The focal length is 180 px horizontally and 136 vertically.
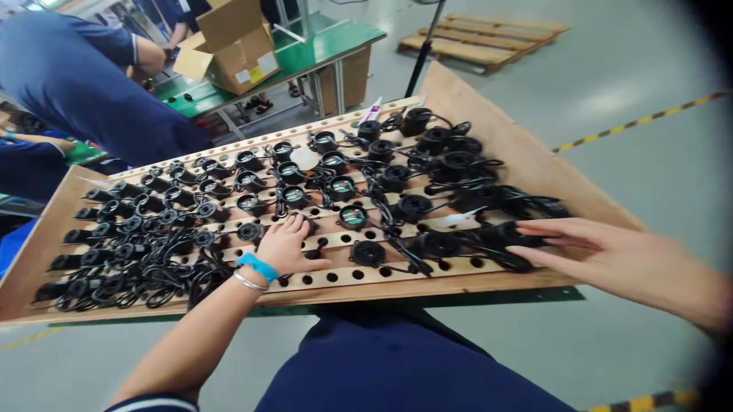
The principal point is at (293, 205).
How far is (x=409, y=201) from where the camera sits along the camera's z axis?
0.351 m

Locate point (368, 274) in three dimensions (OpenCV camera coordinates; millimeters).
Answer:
(153, 187, 367)

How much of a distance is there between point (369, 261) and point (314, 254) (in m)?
0.126

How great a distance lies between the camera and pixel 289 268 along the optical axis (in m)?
0.279

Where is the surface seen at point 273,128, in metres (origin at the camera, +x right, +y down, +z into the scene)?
(-0.205, -1.059, 1.870)

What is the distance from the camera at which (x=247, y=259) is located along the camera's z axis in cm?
27.4

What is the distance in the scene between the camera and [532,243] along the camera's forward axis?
26.3 cm

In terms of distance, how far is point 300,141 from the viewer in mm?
585

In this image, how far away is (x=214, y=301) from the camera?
8.89 inches

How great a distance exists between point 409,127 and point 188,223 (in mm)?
738

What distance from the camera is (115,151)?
2.315ft

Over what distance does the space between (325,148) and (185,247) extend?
1.788 ft

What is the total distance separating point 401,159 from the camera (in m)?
0.455

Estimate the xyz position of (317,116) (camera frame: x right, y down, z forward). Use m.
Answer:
(0.227, -1.108, 1.696)

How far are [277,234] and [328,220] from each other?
0.169m

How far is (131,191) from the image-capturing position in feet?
2.124
